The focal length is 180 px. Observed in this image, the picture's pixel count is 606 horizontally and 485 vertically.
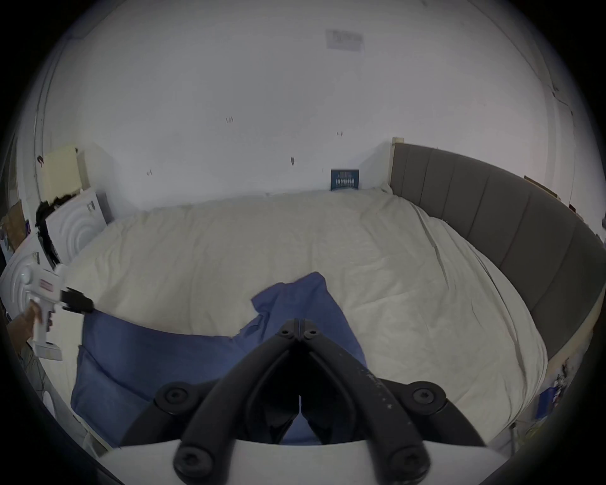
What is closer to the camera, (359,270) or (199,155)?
(359,270)

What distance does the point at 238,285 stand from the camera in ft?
1.250

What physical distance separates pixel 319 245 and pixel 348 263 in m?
0.106

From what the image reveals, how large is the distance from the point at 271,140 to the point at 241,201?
38.2 cm

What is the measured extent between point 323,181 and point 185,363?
1037 millimetres

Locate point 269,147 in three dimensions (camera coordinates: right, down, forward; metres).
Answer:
(-0.189, -0.528, 0.895)

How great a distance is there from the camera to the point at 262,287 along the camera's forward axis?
0.376m

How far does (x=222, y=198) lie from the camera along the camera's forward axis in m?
1.016

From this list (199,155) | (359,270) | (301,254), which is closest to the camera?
(359,270)

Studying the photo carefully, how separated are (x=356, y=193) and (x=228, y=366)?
3.061 ft

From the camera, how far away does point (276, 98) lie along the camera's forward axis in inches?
29.55

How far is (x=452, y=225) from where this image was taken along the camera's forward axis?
0.488 metres

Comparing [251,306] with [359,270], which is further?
[359,270]

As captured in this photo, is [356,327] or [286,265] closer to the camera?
[356,327]

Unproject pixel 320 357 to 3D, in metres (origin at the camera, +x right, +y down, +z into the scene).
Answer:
(0.008, 0.050, 0.068)

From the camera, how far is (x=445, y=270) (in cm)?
36.3

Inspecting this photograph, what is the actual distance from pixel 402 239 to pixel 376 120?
787 millimetres

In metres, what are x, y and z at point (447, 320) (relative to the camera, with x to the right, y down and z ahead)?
(0.294, 0.156, 0.264)

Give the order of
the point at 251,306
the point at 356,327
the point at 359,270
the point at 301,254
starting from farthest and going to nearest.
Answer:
the point at 301,254, the point at 359,270, the point at 251,306, the point at 356,327

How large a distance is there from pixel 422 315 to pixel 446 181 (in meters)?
0.513

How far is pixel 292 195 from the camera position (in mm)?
913

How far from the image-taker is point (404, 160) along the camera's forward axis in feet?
2.497

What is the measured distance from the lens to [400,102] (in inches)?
29.92
